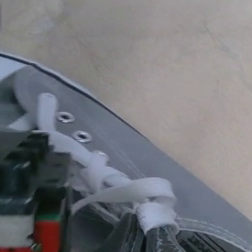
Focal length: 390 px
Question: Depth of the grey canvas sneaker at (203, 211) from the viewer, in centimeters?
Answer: 19.0 centimeters or so.

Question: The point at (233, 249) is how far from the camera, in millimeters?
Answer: The depth is 177 millimeters.

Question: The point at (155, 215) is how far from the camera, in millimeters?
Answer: Around 133 millimeters.

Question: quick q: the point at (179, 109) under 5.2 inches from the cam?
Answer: No.

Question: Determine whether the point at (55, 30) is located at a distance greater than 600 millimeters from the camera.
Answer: No.

